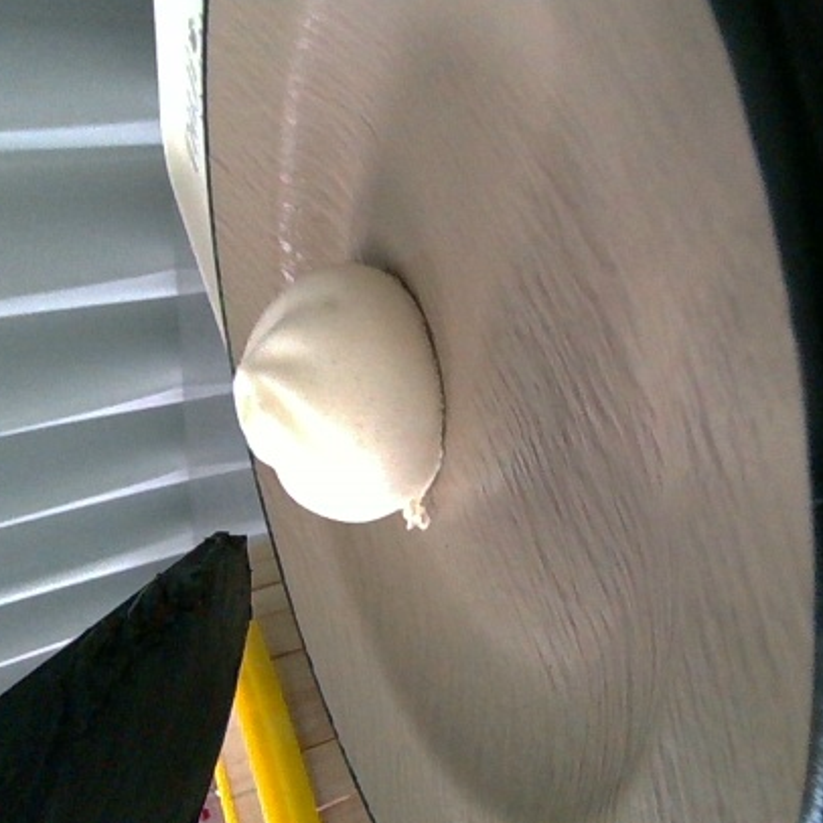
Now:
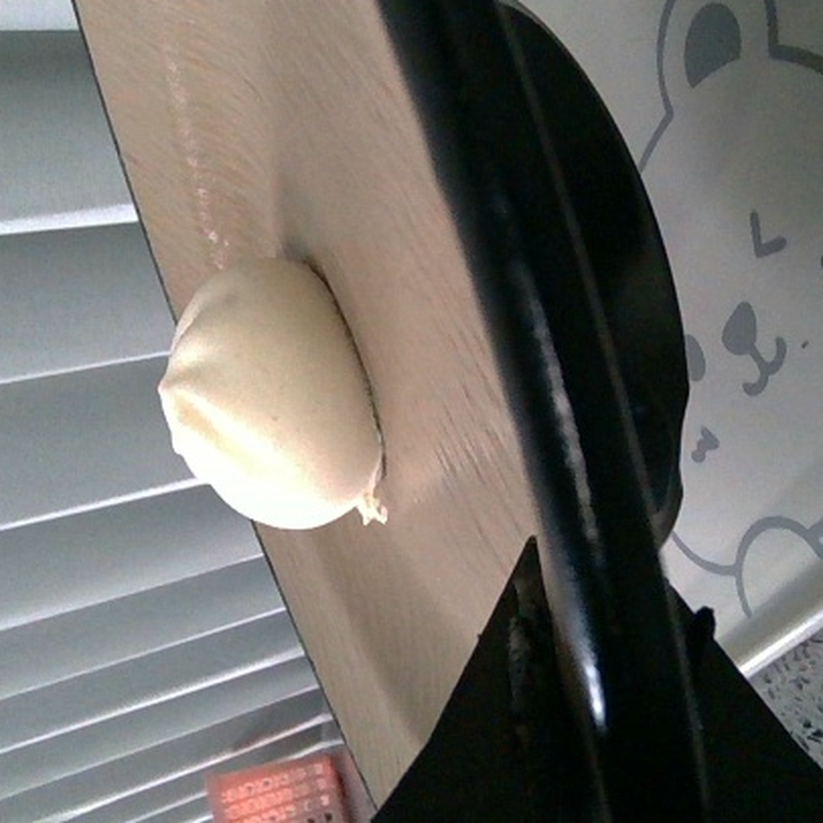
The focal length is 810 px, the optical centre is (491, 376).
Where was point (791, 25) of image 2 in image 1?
out of view
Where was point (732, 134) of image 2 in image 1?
out of view
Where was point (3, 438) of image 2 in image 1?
out of view
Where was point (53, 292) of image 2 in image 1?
out of view
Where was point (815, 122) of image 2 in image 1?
out of view
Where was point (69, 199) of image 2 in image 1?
out of view
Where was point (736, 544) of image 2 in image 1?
out of view
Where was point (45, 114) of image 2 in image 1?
out of view
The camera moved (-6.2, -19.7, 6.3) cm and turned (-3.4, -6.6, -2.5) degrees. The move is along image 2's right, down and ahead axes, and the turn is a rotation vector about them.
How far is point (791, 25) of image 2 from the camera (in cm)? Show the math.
Same point in image 1: out of view, so can't triangulate
Estimated depth ≈ 12.3 cm
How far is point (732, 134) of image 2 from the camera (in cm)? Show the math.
Same point in image 1: out of view, so can't triangulate
Estimated depth ≈ 14.1 cm
